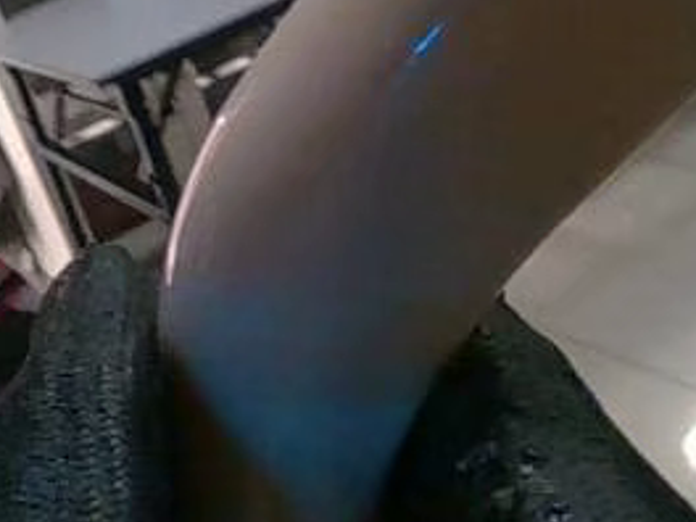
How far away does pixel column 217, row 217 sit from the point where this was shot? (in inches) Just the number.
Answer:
2.9
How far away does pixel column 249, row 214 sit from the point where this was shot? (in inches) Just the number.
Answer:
2.8
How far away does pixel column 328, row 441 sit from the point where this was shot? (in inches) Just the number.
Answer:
3.0
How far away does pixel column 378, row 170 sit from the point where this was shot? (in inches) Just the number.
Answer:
2.6
